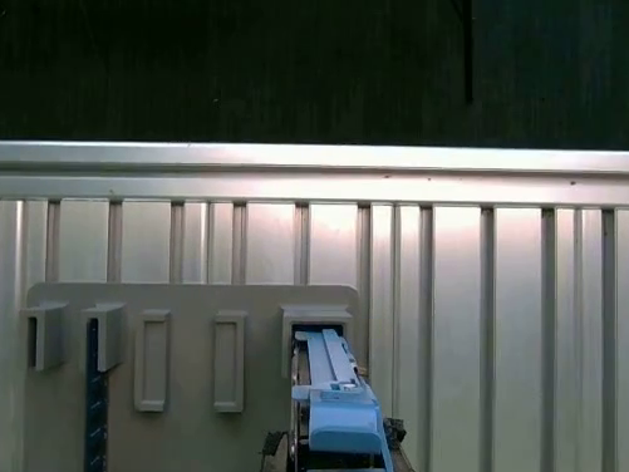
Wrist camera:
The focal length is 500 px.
For the surface at <195, 119> versus the surface at <605, 310>, closer to the camera is the surface at <605, 310>.
Between the surface at <596, 157> and the surface at <541, 5>, the more distant from the lens is the surface at <541, 5>.
When the surface at <350, 417> and the surface at <460, 419> are compared by camera distance, the farther is the surface at <460, 419>.
The camera is separated from the surface at <28, 397> by thirty centimetres.
Going straight from the surface at <350, 417> to the surface at <28, 397> covers twenty-six centimetres.
